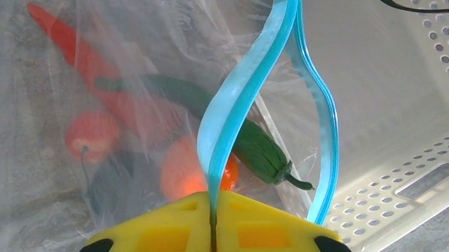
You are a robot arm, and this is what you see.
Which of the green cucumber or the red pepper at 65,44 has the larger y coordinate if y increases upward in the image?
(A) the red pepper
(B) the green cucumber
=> (A) the red pepper
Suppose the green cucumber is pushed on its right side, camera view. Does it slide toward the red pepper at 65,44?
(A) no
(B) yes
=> (B) yes
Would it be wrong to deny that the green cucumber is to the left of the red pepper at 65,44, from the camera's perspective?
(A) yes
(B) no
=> (B) no
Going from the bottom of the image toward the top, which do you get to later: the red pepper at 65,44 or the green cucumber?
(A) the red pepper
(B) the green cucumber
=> (A) the red pepper
